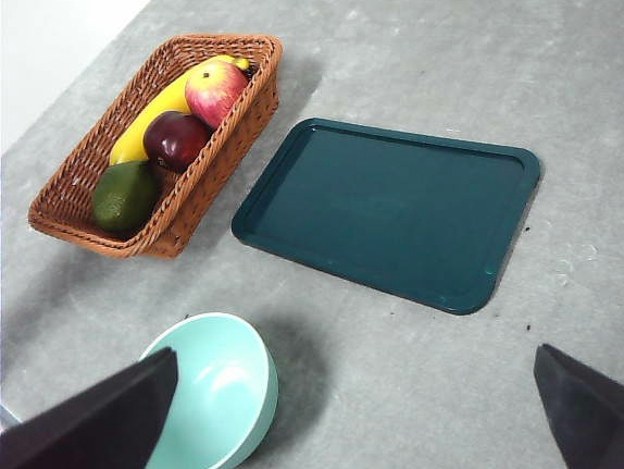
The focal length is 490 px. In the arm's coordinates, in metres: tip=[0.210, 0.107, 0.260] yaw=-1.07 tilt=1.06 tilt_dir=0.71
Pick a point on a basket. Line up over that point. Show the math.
Basket: at (219, 159)
Spot straight below the gripper: below the picture
Offset right in the picture ≈ -0.217 m
Offset up in the picture ≈ 0.325 m
Picture right, in the arm's axes = (cos(yaw), sin(yaw)) = (cos(-1.07), sin(-1.07)) = (0.480, -0.877)
Picture up, in the arm's axes = (-sin(yaw), cos(yaw)) = (0.877, 0.480)
Move = offset right · picture right + offset up · picture up = -0.217 · (0.480, -0.877) + 0.325 · (0.877, 0.480) = (0.181, 0.346) m
Target = tip + move = (0.210, 0.107) + (0.181, 0.346) = (0.391, 0.453) m
Distance to move = √(0.181² + 0.346²) = 0.390 m
Lined up already (within 0.02 m)? 0.390 ≥ 0.02, so no
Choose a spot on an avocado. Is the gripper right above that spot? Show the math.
Avocado: at (125, 196)
Spot straight below the gripper: below the picture
Offset right in the picture ≈ -0.302 m
Offset up in the picture ≈ 0.280 m
Picture right, in the arm's axes = (cos(yaw), sin(yaw)) = (cos(-1.07), sin(-1.07)) = (0.480, -0.877)
Picture up, in the arm's axes = (-sin(yaw), cos(yaw)) = (0.877, 0.480)
Move = offset right · picture right + offset up · picture up = -0.302 · (0.480, -0.877) + 0.280 · (0.877, 0.480) = (0.101, 0.399) m
Target = tip + move = (0.210, 0.107) + (0.101, 0.399) = (0.311, 0.506) m
Distance to move = √(0.101² + 0.399²) = 0.412 m
Lined up (within 0.02 m)? 0.412 ≥ 0.02, so no
